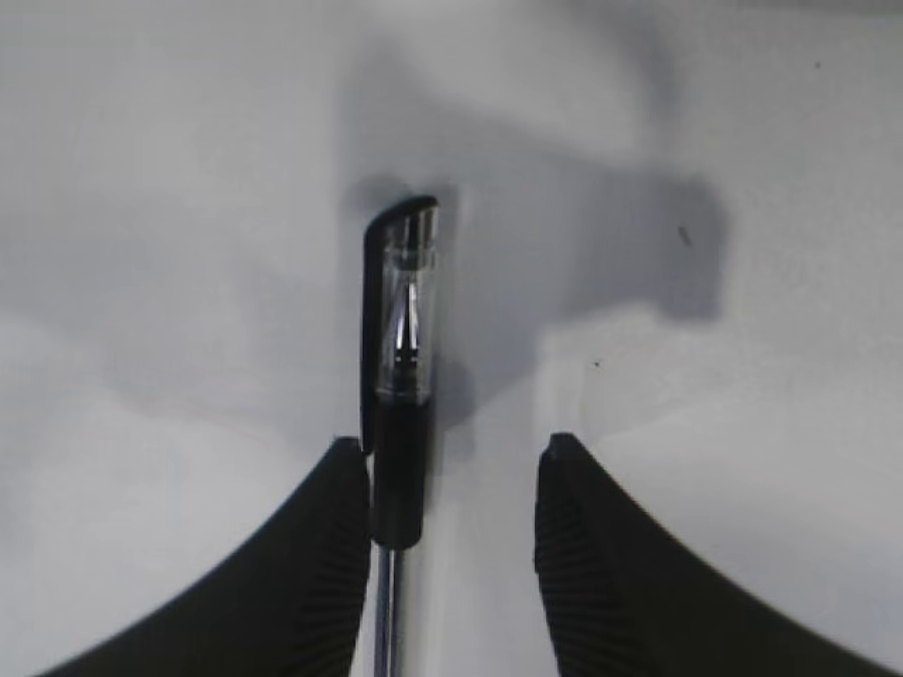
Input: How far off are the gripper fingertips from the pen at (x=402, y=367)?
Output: 18 millimeters
